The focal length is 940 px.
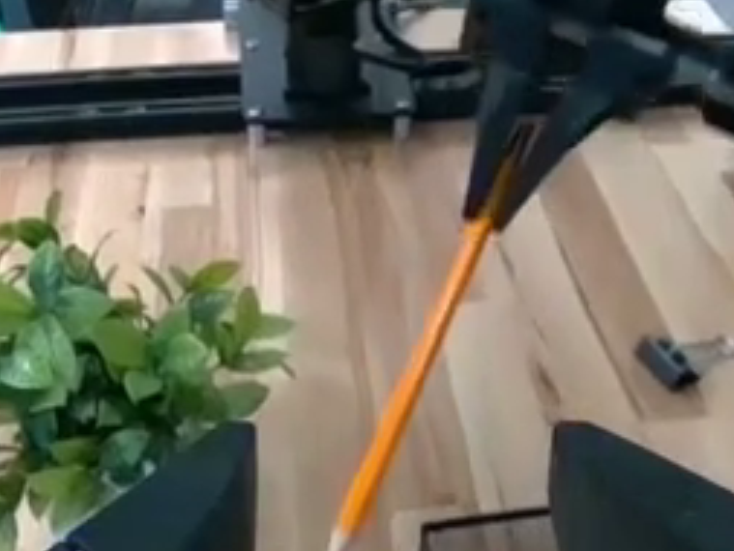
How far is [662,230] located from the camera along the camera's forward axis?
618 mm

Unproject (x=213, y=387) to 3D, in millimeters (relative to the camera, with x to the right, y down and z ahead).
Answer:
(-61, 44, 369)

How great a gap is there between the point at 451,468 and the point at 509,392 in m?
0.062

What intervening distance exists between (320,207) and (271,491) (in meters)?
0.234

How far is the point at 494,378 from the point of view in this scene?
0.516 meters

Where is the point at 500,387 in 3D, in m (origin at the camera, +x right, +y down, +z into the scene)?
(0.072, 0.061, 0.512)

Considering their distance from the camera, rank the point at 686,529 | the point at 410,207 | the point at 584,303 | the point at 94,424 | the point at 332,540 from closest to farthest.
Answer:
the point at 686,529 < the point at 94,424 < the point at 332,540 < the point at 584,303 < the point at 410,207

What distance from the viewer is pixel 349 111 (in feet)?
2.262

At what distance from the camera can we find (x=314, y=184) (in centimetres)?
65.6

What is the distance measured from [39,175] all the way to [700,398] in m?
0.459

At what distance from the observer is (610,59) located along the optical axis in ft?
1.171

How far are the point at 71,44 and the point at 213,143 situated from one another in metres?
0.195

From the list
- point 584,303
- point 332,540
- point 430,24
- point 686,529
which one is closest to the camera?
point 686,529

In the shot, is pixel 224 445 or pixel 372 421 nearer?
pixel 224 445

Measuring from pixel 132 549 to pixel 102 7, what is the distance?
2.575 meters

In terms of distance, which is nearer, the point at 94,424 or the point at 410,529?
the point at 94,424

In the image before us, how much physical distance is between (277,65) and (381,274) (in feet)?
0.746

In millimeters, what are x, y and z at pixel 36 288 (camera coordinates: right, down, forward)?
(-121, 5, 340)

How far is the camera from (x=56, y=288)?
0.340m

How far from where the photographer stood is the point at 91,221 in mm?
622

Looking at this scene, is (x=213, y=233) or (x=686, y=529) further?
(x=213, y=233)

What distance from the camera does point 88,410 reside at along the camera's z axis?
36.0 centimetres

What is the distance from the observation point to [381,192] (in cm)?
64.7
